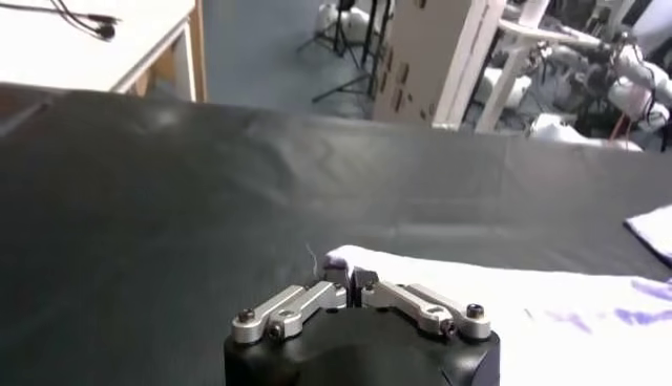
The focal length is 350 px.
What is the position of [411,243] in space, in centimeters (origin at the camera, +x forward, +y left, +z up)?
(29.3, -6.3, -4.2)

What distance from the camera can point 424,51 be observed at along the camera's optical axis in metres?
1.31

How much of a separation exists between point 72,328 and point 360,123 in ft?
1.14

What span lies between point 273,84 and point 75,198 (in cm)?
231.7

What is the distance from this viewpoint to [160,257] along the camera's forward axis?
0.24 metres

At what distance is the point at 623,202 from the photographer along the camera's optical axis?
0.40m

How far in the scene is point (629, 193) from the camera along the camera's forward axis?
1.365ft

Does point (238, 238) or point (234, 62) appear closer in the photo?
point (238, 238)

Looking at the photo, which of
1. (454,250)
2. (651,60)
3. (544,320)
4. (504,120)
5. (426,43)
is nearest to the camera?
(544,320)

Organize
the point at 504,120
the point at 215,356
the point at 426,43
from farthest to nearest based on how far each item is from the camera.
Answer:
the point at 504,120, the point at 426,43, the point at 215,356

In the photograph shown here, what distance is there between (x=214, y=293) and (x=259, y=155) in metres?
0.16

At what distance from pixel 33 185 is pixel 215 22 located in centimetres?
360.0

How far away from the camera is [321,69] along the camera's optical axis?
9.166 ft

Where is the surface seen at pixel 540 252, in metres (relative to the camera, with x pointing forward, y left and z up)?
(0.310, -0.184, -0.052)

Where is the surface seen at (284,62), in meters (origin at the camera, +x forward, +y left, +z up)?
(2.790, 0.430, 1.069)

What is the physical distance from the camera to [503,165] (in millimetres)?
419

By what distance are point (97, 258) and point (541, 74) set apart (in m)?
4.44

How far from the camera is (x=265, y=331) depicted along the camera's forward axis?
158 mm

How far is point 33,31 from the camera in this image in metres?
0.51

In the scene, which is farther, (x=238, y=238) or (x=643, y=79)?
(x=643, y=79)

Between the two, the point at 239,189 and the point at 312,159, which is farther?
the point at 312,159

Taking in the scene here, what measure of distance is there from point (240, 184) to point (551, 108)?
3376 mm

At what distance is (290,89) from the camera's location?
242.1cm
